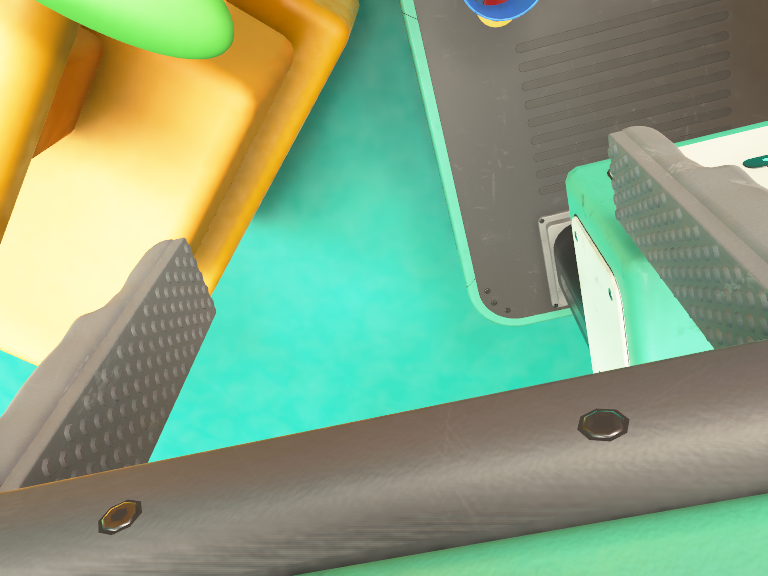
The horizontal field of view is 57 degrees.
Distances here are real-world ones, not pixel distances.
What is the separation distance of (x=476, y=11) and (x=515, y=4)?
0.210 feet

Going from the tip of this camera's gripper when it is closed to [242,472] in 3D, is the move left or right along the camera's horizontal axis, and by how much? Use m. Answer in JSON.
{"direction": "left", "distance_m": 0.019}

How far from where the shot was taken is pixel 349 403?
134.4cm

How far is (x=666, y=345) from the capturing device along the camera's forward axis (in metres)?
0.188

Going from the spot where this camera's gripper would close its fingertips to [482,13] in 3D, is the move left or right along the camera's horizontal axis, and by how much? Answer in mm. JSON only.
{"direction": "right", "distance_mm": 95}

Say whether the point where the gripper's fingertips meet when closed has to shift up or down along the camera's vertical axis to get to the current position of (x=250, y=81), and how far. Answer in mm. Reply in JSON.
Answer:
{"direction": "up", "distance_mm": 139}

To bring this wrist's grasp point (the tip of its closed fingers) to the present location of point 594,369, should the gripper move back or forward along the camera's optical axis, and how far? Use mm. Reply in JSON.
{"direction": "forward", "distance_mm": 82}

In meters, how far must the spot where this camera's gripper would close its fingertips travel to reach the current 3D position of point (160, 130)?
0.382

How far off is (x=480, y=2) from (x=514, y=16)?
8.5 cm

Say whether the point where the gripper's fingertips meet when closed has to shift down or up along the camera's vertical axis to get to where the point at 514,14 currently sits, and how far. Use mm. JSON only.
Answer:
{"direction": "up", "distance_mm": 259}

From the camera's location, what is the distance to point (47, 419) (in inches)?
4.69

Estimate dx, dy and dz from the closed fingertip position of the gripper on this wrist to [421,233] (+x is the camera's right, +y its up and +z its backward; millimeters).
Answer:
(59, 76, -994)

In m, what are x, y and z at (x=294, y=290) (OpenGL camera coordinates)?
(-0.157, -0.004, -1.231)

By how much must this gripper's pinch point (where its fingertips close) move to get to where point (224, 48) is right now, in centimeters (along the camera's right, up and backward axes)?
(-6.4, 7.5, -7.9)

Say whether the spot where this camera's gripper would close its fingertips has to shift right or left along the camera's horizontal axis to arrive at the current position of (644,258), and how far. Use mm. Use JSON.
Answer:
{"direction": "right", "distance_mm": 62}

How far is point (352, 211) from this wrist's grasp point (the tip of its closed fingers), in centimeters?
98.4

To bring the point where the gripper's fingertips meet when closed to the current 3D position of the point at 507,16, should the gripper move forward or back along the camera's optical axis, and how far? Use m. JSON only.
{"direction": "forward", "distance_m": 0.521}

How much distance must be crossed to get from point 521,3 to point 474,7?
5.1 cm

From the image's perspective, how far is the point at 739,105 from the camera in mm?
825

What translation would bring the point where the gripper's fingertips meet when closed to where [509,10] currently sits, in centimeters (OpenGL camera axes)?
(12.6, 27.2, -54.1)
